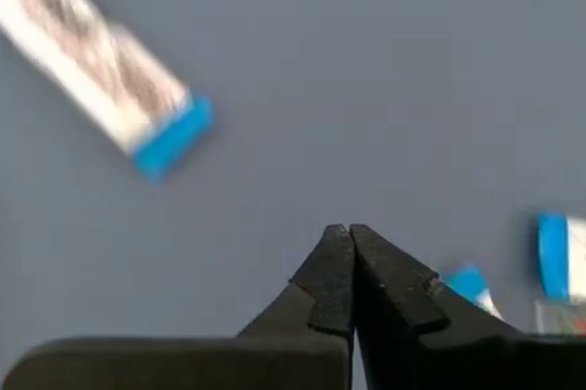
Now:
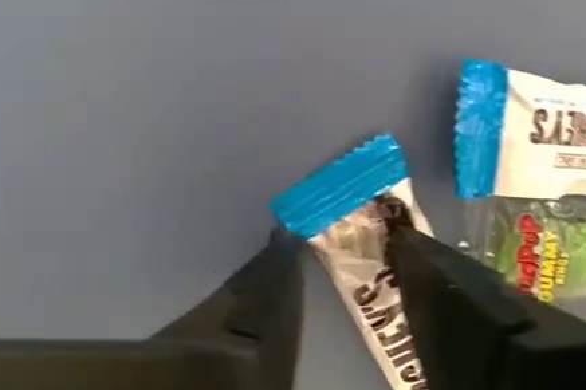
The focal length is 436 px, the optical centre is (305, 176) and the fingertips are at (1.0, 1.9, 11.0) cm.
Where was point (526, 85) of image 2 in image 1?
[579, 228]
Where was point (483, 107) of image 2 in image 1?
[554, 240]
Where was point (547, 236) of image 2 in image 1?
out of view
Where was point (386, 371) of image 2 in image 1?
out of view
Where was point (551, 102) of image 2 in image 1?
out of view
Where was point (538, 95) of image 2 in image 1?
out of view
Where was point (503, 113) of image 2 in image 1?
[566, 244]
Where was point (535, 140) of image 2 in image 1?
out of view
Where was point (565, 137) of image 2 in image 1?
out of view
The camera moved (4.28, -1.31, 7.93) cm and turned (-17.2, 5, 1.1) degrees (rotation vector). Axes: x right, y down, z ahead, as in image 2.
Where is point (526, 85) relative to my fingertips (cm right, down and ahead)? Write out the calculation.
Match in image 1: (579, 228)
Lens distortion: small
Without the rotation = (579, 228) rotated by (17.2, -5, -1.1) degrees = (531, 92)
Parallax in y = 92 − 85 = 7 px, too small to triangulate
Estimated depth ≈ 10.3 cm
Right of the camera = (x − centre x) × depth / focal length = (526 − 305) × 10.3 / 436 = 5.2 cm
Down from the camera = (y − centre y) × depth / focal length = (85 − 176) × 10.3 / 436 = -2.1 cm
From the fingertips = (right, down, depth) − fingertips = (5.2, -2.1, 10.3) − (1.0, 1.9, 11.0) = (4.2, -4.0, -0.7) cm
Is that point where the fingertips would close? no
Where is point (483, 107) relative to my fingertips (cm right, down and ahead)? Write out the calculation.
Match in image 1: (554, 240)
Lens distortion: small, but the shift is too small to rely on once the turn is undone
Estimated depth ≈ 10.2 cm
Right of the camera = (x − centre x) × depth / focal length = (483 − 305) × 10.2 / 436 = 4.2 cm
Down from the camera = (y − centre y) × depth / focal length = (107 − 176) × 10.2 / 436 = -1.6 cm
From the fingertips = (right, down, depth) − fingertips = (4.2, -1.6, 10.2) − (1.0, 1.9, 11.0) = (3.2, -3.5, -0.8) cm
Is that point where the fingertips would close? no
